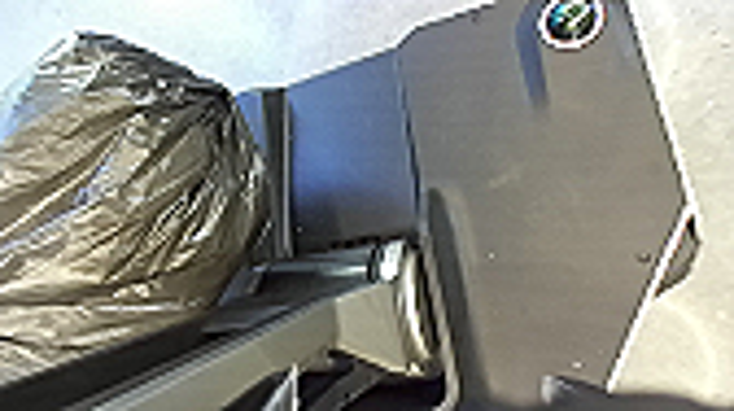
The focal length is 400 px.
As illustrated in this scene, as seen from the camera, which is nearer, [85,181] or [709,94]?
[85,181]

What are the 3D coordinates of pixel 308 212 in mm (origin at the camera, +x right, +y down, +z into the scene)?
(-76, 9, 518)

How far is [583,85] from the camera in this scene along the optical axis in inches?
14.60

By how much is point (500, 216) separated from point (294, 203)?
266 mm

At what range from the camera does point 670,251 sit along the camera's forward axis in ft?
1.085

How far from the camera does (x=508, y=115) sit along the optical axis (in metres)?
0.397

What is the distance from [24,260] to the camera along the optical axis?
0.740 ft

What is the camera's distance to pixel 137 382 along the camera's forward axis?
6.58 inches

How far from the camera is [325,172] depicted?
0.519 meters

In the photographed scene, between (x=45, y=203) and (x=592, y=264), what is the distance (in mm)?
414

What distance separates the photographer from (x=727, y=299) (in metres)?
0.389

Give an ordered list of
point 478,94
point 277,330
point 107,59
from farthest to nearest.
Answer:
1. point 478,94
2. point 107,59
3. point 277,330

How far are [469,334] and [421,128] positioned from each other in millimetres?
219

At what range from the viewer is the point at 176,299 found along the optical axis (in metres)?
0.270

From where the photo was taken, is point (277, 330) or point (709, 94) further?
point (709, 94)

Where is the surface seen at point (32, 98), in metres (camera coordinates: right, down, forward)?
(-0.208, -0.067, 0.246)

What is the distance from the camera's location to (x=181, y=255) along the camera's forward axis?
0.891 ft

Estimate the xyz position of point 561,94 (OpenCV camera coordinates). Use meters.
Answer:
(0.187, -0.107, 0.378)

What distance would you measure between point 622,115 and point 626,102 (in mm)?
12

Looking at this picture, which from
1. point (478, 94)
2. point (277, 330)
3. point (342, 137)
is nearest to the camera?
point (277, 330)

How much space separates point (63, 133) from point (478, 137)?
1.127ft

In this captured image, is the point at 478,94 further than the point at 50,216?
Yes

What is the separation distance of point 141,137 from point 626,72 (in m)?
0.404
